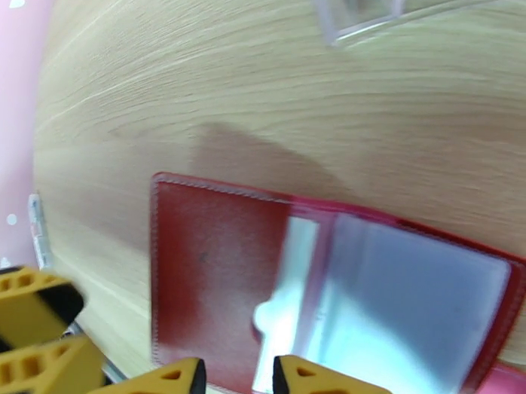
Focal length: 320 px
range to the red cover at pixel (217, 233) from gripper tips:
0.055 m
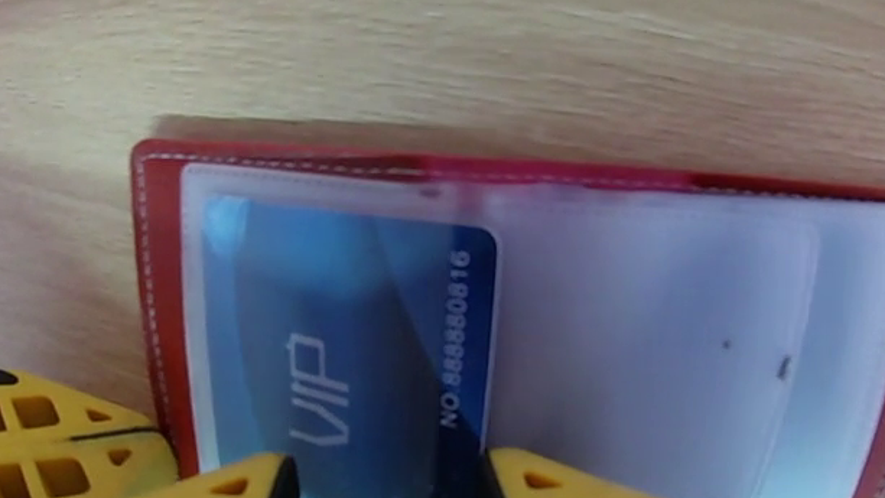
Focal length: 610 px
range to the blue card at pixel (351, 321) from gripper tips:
0.028 m
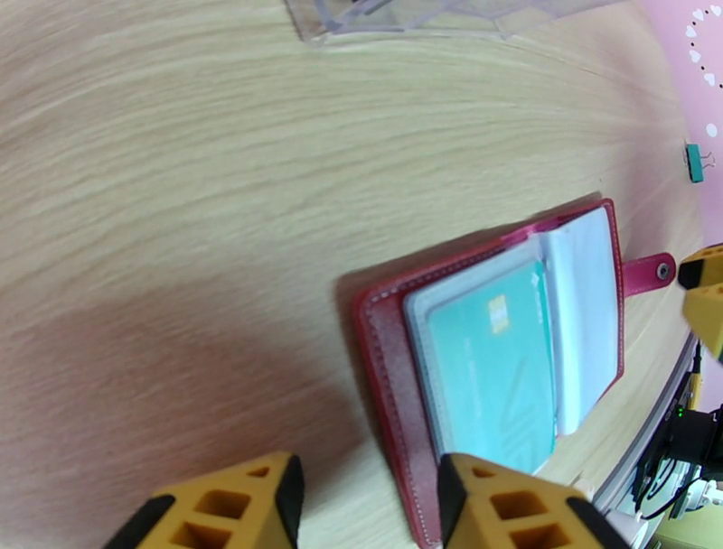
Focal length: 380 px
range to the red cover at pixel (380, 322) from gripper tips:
0.039 m
